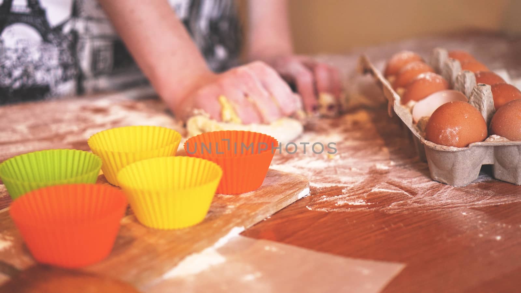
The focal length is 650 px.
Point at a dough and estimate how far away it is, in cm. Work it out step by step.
Position in the image: (235, 123)
Edge pixels: (189, 119), (303, 130)
Size in the image = sqrt((303 - 189)^2 + (130 - 119)^2) = 115 px
Physical size: about 11.0 cm
Distance = focal length * physical size / size in the image = 650 * 11.0 / 115 = 62.2 cm
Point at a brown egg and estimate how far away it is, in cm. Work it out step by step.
Position in the image: (456, 125)
Edge pixels: (426, 126), (486, 123)
Size in the image = sqrt((486 - 426)^2 + (126 - 123)^2) = 60 px
Physical size: about 4.5 cm
Distance = focal length * physical size / size in the image = 650 * 4.5 / 60 = 48.8 cm
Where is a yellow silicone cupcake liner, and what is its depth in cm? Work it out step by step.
Position in the image: (171, 189)
Edge pixels: (125, 193), (217, 188)
Size in the image = sqrt((217 - 125)^2 + (193 - 188)^2) = 92 px
Physical size: about 6.1 cm
Distance = focal length * physical size / size in the image = 650 * 6.1 / 92 = 43.1 cm
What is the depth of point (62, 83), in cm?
86.0
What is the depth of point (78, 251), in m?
0.384
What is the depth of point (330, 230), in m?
0.440
